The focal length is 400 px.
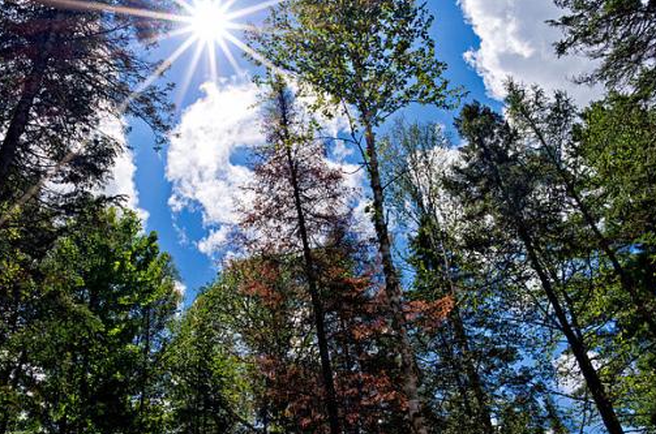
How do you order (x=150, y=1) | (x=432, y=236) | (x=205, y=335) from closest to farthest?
(x=150, y=1), (x=432, y=236), (x=205, y=335)

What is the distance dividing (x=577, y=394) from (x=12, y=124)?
16.9m

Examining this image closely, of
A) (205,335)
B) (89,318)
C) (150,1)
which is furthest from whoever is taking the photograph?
(205,335)

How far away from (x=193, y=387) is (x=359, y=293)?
10.8m

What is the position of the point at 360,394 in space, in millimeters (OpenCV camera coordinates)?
(866, 4996, 11063)

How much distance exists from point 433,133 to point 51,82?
42.7ft

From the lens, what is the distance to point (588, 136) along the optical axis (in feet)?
48.8

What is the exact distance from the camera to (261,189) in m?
12.5

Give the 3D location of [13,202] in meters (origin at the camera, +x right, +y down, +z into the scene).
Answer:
(-7.40, -0.33, 8.60)

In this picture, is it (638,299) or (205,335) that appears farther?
(205,335)

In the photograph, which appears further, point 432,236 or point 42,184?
point 432,236

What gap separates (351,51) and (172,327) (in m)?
15.3

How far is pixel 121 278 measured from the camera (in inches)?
566

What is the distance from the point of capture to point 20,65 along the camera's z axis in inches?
344

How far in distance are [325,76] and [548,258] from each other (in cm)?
987

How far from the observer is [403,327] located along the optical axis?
21.8ft

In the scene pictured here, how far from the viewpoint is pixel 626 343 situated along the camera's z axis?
1278 cm

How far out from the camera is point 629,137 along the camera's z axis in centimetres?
826

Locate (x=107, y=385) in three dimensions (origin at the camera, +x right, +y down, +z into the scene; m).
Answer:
(-7.76, 5.92, 12.92)

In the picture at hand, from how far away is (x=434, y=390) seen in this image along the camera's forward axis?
14.0 metres

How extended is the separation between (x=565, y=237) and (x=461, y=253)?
3.09 metres

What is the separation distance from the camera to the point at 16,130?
8089 millimetres

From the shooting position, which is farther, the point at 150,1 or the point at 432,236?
the point at 432,236
